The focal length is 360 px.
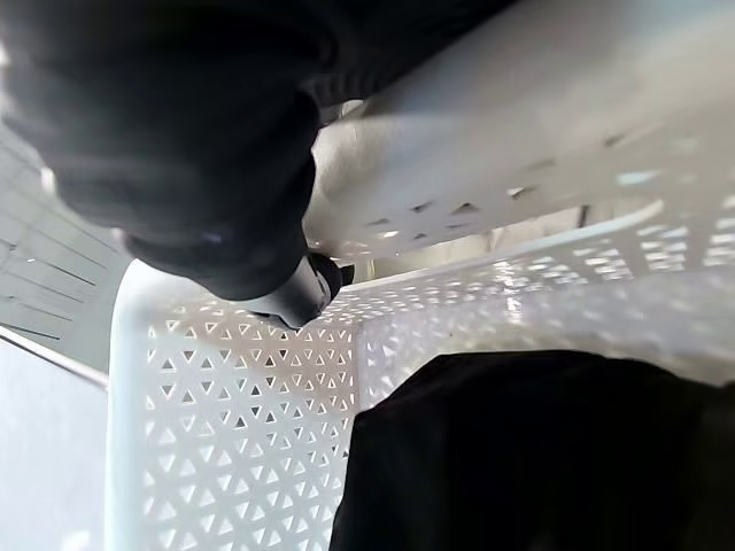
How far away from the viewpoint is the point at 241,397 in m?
0.178

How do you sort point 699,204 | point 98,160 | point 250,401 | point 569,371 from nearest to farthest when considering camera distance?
point 98,160, point 699,204, point 569,371, point 250,401

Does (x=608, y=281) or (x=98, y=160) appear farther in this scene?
(x=608, y=281)

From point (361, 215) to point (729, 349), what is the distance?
14.4 centimetres

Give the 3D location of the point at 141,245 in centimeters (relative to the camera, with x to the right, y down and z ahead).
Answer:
(-3.5, -0.8, 6.1)

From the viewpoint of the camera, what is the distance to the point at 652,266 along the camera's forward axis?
0.134 m

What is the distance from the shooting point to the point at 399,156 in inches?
2.73

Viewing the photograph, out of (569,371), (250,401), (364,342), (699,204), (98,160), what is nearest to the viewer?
(98,160)

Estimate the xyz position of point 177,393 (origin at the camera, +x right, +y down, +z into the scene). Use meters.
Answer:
(-0.073, 0.042, 0.153)

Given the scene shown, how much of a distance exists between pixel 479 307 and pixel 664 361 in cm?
7.7

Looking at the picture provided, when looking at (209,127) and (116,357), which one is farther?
(116,357)

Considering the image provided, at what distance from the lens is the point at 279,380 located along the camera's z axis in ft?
0.655

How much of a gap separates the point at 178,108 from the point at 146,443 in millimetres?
140

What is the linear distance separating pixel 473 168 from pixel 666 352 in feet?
0.424

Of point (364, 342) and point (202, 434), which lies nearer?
point (202, 434)

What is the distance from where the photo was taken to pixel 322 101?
0.064m

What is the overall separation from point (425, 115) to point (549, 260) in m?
0.093

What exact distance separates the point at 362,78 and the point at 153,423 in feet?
0.473

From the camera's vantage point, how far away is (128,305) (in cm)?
14.2

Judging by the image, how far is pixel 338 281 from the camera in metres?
0.114

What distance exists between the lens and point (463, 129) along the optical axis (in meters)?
0.062

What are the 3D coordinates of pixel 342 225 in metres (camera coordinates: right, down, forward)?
(-0.002, -0.018, 0.094)

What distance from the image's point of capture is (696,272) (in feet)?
0.447
